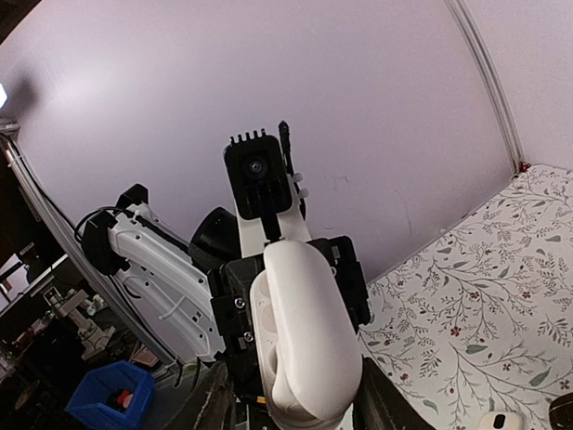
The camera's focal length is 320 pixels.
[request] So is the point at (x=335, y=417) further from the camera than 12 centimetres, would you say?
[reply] no
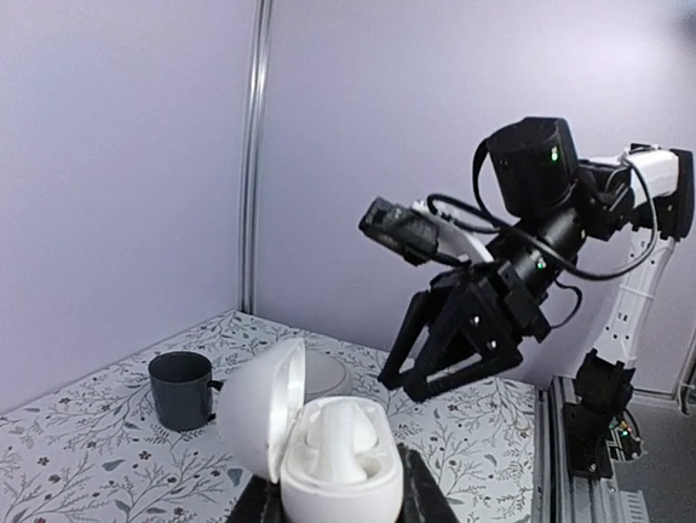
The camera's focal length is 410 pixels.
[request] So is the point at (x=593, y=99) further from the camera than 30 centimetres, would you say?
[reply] yes
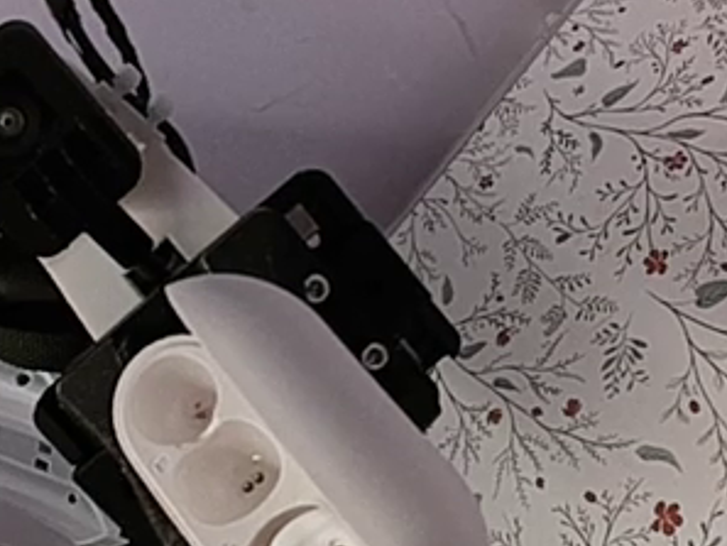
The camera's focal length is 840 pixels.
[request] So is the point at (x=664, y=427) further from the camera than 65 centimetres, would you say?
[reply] no
